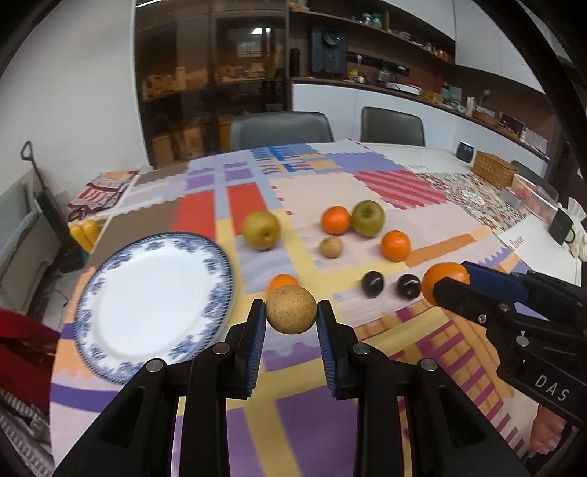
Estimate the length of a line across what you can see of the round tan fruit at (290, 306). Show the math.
Actual span ≈ 2.7 cm
Edge pixels: (289, 284), (292, 334)
Span in the image = √((292 - 289)² + (334 - 284)²) = 50 px
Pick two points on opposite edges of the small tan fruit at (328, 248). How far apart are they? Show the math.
Actual span ≈ 3.0 cm
Edge pixels: (318, 248), (343, 248)
Span in the image = 343 - 318 = 25 px
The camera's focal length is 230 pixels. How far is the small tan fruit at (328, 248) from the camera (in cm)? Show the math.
Distance from the camera = focal length · actual span / span in the image = 230 · 3.0 / 25 = 27.6 cm
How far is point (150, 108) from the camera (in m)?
0.906
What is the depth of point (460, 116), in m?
1.332
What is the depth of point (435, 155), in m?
0.757
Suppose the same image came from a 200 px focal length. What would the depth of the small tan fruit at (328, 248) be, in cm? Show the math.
Distance from the camera = focal length · actual span / span in the image = 200 · 3.0 / 25 = 24.0 cm
